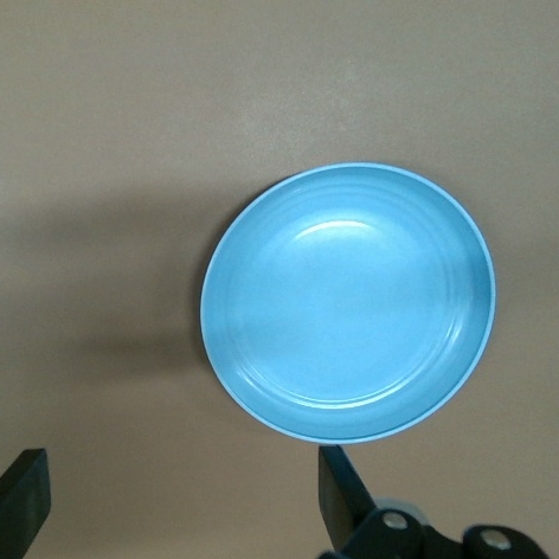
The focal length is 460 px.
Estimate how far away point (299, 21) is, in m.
0.289
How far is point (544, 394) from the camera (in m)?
0.344
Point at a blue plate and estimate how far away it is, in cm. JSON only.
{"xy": [349, 290], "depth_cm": 32.2}
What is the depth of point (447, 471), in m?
0.360
